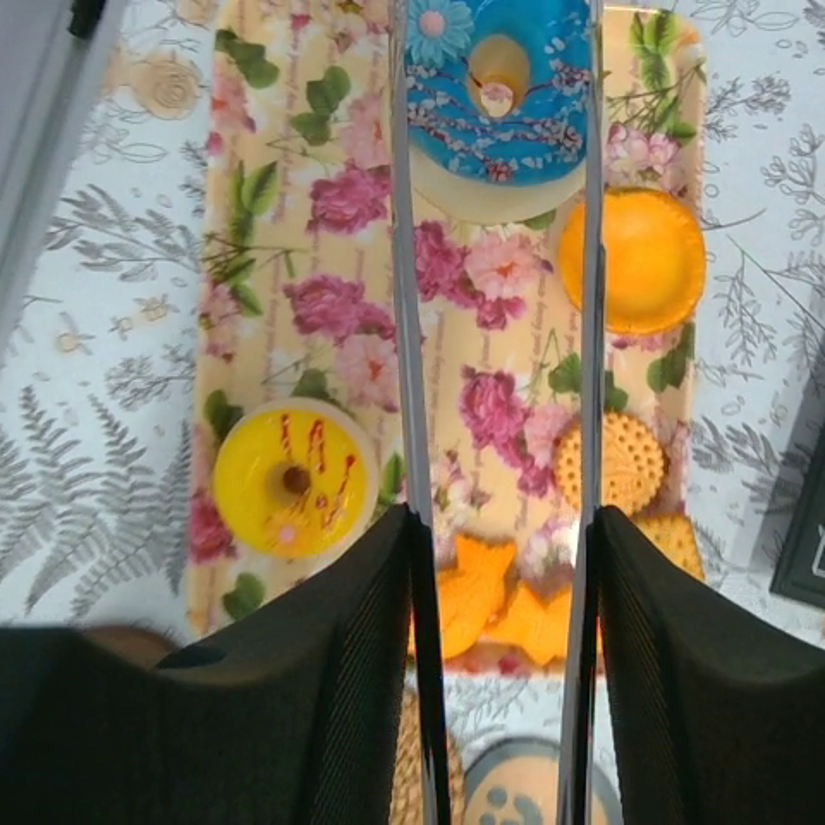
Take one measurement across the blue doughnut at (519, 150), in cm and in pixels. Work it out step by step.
True span ≈ 3.9 cm
Opposite edges: (409, 92), (586, 92)
Apparent span = 586 − 409 = 177 px
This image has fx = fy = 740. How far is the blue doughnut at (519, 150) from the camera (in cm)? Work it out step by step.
Depth = focal length × true span / apparent span = 740 × 3.9 / 177 = 16.3 cm
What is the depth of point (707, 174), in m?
0.337
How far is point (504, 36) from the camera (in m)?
0.162
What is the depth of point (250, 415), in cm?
30.9
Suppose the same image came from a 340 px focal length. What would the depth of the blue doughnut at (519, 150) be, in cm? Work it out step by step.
Depth = focal length × true span / apparent span = 340 × 3.9 / 177 = 7.5 cm
